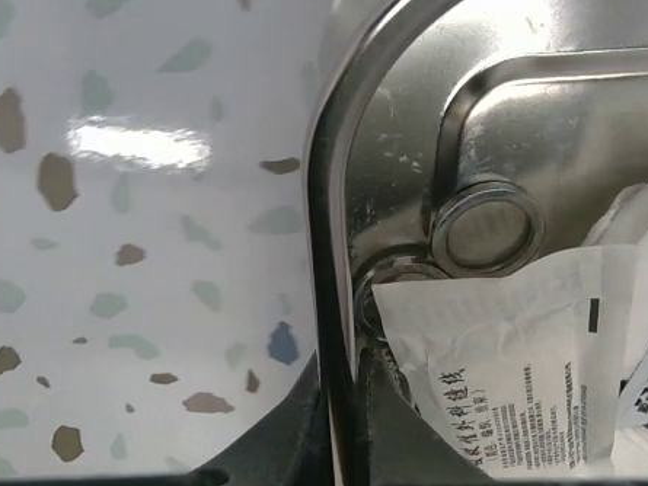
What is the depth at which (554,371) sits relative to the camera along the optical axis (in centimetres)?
15.5

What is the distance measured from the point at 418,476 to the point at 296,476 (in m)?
0.015

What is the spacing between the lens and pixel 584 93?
15.0 centimetres

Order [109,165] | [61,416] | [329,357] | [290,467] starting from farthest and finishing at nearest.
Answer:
[61,416], [109,165], [329,357], [290,467]

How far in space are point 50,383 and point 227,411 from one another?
7.1 centimetres

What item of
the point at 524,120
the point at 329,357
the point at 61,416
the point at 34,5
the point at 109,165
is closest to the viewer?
the point at 329,357

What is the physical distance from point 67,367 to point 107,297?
3.7 cm

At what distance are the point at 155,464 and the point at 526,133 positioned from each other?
216 millimetres

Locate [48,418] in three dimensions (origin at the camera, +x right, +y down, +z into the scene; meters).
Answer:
(-0.114, 0.073, 0.245)

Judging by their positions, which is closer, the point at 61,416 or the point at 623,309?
the point at 623,309

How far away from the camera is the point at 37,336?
0.746 ft

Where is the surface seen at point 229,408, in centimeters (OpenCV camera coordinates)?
(-4.1, 7.2, 25.1)

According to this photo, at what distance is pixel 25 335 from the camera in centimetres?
22.7

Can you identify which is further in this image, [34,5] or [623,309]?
[34,5]

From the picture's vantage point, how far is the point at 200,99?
19.2cm

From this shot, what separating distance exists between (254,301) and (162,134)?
0.072 meters

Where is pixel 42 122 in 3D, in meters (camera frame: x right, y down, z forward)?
(-0.089, -0.038, 0.192)

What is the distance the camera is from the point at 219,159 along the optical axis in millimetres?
202

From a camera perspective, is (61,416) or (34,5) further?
(61,416)

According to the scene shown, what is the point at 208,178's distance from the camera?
0.205m

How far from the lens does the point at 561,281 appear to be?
0.479ft

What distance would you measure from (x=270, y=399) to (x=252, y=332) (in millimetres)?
37

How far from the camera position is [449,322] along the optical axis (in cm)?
14.6
